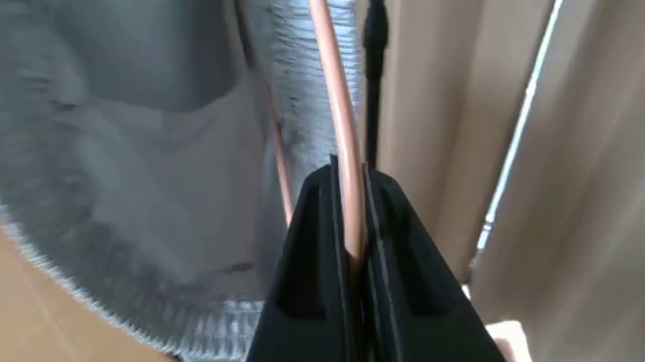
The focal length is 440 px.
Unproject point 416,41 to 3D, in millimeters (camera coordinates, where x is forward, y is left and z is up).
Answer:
(705, -147, 220)

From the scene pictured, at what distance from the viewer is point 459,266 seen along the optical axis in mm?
1036

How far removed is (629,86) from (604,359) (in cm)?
66.4

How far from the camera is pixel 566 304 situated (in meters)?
0.898

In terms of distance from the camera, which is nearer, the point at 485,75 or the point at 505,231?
the point at 485,75

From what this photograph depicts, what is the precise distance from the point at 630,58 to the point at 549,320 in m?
0.650

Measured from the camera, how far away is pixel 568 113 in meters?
0.619

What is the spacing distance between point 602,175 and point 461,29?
0.313 meters

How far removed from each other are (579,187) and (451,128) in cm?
22.1

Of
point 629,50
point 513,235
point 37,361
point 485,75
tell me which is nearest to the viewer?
point 629,50

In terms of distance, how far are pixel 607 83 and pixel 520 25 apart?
0.136m

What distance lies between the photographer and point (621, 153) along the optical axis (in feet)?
2.077

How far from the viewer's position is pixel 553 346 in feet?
3.296

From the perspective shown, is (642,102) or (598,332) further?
(598,332)

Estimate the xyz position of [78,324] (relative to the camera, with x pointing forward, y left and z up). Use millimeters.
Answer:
(1201, 685, -403)

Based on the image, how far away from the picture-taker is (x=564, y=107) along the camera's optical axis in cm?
62.3

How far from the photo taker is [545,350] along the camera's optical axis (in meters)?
1.012

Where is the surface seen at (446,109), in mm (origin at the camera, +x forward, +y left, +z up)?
(736, -204, 118)

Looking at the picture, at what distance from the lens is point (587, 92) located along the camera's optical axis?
1.895ft

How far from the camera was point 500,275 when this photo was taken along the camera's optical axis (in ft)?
3.138

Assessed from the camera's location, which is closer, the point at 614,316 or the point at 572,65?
the point at 572,65

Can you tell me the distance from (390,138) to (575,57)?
1.212 ft

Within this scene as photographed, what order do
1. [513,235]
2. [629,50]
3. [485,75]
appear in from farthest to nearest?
[513,235] → [485,75] → [629,50]
